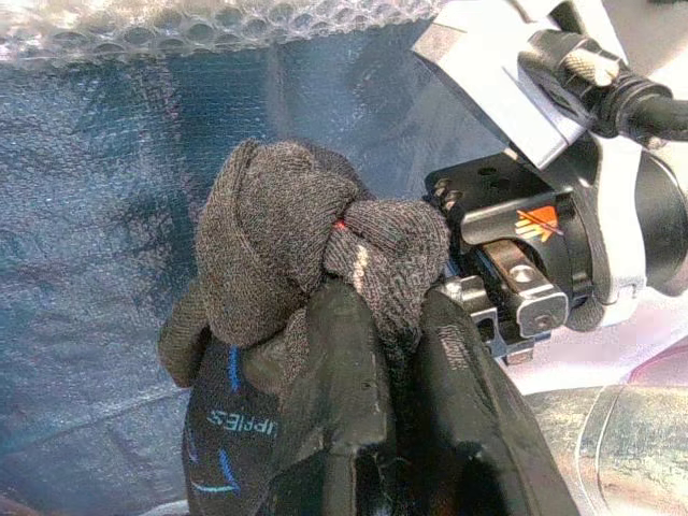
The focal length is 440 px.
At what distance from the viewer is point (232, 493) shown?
15.0 cm

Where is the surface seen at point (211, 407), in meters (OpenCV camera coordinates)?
(-0.046, 0.051, 0.147)

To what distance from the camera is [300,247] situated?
0.091m

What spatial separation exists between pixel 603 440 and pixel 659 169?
0.899 feet

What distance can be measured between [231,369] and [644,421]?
0.316 m

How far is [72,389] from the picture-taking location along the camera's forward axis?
0.237 m

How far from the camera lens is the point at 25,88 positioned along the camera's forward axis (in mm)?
126

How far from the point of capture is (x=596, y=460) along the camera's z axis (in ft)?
1.030

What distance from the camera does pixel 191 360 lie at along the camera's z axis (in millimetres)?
157

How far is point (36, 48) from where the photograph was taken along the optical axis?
0.117 meters

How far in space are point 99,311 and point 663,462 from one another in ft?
1.159

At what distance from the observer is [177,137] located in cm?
16.4

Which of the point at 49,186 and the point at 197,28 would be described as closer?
the point at 197,28

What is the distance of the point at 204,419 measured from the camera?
14.8cm

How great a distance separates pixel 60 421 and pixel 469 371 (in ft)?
0.894

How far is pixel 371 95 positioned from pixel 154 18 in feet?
0.331

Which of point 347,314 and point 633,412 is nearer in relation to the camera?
point 347,314

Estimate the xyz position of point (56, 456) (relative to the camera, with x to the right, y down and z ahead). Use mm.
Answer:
(-182, 125, 273)

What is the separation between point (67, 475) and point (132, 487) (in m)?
0.059

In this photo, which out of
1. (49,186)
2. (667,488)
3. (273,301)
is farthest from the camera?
(667,488)

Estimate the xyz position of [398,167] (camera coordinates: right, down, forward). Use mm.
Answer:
(29, -51, 251)

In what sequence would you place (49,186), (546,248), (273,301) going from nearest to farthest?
(273,301)
(546,248)
(49,186)

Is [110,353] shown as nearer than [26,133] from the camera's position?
No
